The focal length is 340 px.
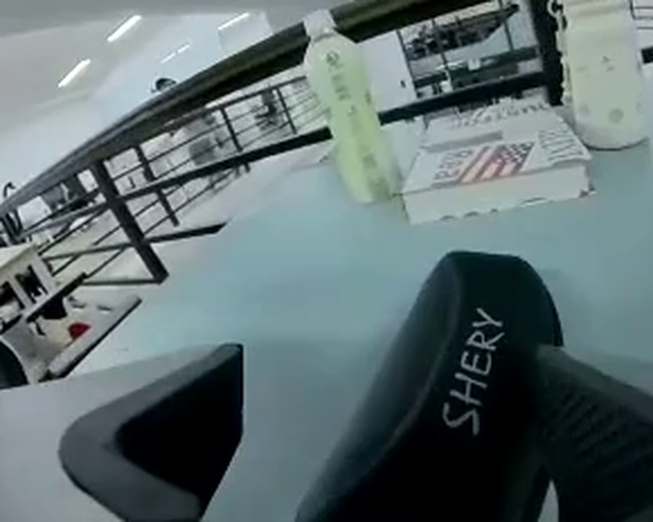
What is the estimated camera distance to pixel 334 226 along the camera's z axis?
38.6 cm

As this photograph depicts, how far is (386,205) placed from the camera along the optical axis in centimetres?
37.0

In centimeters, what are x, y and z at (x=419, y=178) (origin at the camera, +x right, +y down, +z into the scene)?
(8.8, -7.7, 30.7)

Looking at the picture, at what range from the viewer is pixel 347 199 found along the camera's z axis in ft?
1.435

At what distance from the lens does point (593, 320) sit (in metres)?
0.155

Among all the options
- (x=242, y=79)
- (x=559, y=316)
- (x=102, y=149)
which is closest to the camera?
(x=559, y=316)

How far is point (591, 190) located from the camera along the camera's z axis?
9.21 inches

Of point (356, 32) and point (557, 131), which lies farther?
point (356, 32)

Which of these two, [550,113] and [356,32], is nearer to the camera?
[550,113]

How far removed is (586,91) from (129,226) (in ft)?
4.840

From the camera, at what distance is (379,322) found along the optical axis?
0.770ft

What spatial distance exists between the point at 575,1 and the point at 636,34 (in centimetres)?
7.0

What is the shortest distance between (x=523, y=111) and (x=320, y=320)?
13.94 inches

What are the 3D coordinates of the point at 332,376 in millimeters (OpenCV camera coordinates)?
(3, 72, 214)

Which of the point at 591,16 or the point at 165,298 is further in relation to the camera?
the point at 165,298

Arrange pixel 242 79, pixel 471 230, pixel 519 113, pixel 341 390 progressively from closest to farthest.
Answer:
1. pixel 341 390
2. pixel 471 230
3. pixel 519 113
4. pixel 242 79

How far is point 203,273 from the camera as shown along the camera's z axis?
0.420m

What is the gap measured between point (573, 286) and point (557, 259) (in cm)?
2.8

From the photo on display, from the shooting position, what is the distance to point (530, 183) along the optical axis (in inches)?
9.55

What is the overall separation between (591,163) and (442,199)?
16.0cm

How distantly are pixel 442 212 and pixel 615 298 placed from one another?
0.543ft

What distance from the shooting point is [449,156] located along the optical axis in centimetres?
32.6

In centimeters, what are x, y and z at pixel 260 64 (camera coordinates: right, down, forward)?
(-15.8, -42.0, 66.1)
